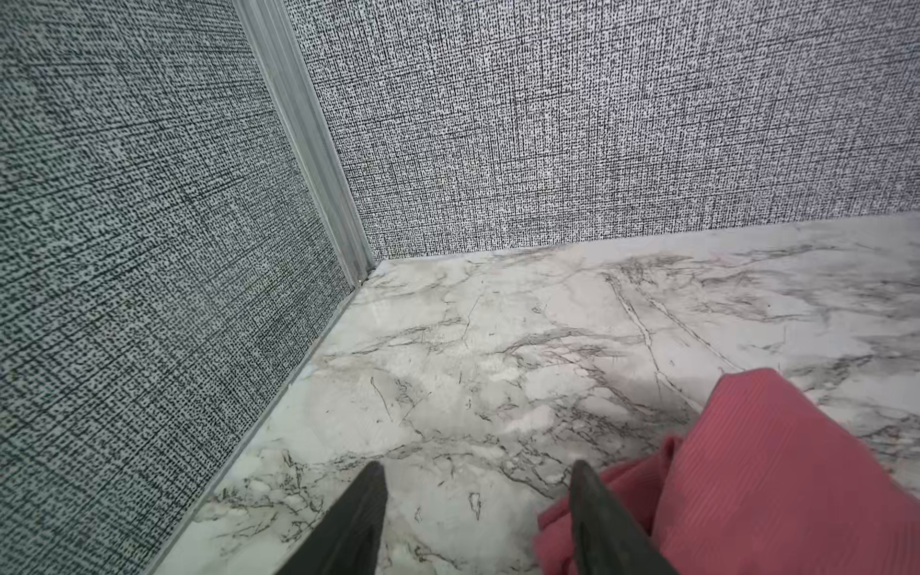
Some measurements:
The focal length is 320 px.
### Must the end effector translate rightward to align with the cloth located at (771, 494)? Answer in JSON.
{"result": true}

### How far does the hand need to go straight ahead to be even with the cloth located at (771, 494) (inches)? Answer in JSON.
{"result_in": 0.5}

